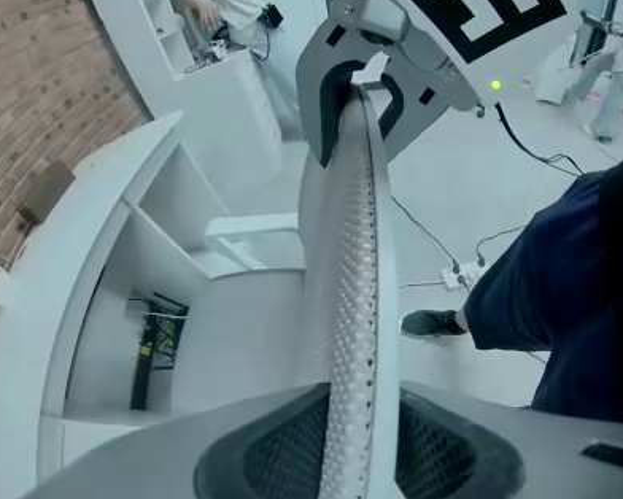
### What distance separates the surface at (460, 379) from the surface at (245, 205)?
55.7 inches

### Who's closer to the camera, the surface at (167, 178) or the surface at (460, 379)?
The surface at (460, 379)

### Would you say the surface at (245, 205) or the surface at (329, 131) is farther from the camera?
The surface at (245, 205)

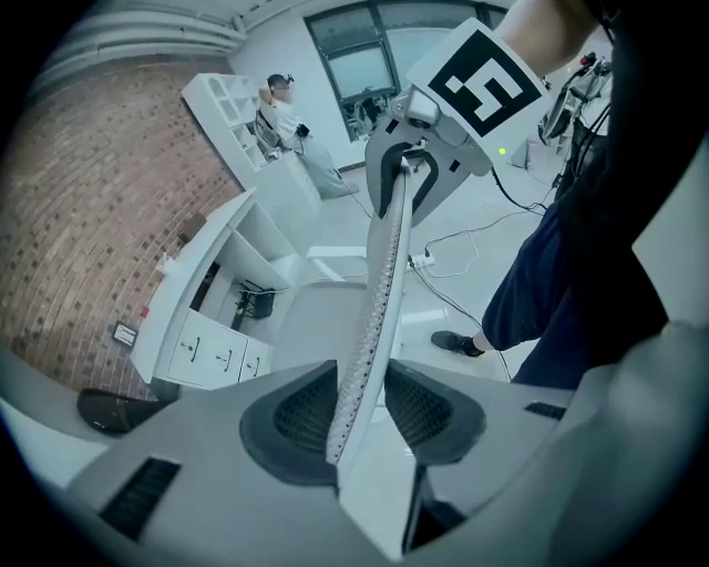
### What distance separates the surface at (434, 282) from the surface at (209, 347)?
49.6 inches

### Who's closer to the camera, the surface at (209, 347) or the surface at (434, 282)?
The surface at (209, 347)

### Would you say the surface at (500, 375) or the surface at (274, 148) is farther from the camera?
The surface at (274, 148)

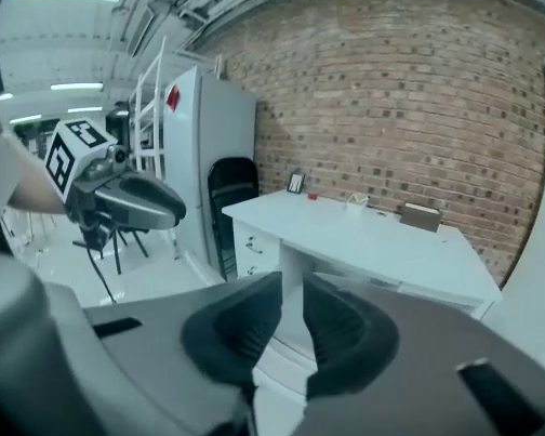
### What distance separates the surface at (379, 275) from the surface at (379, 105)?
35.1 inches

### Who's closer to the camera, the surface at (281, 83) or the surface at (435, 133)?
The surface at (435, 133)

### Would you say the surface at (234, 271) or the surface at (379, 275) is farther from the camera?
The surface at (234, 271)

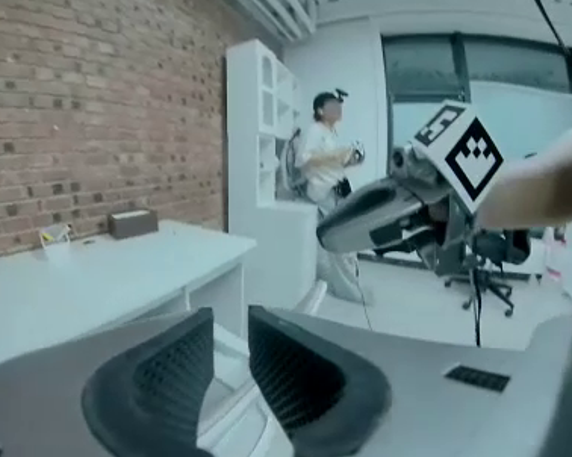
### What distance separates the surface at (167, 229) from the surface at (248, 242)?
16.6 inches

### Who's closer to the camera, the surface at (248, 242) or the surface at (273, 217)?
The surface at (248, 242)

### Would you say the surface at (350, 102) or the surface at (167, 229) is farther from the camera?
The surface at (350, 102)

